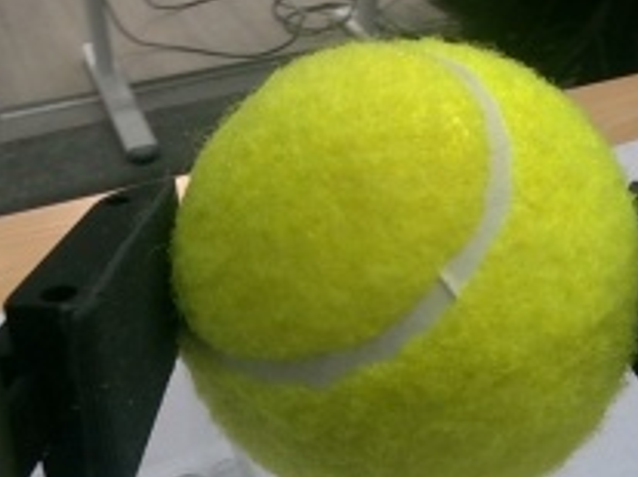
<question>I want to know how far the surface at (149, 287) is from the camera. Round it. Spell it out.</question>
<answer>Nine centimetres.</answer>
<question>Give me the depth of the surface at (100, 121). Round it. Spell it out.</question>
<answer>One hundred seventy-one centimetres.</answer>
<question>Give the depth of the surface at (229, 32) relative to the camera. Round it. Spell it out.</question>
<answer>Two hundred ten centimetres.</answer>
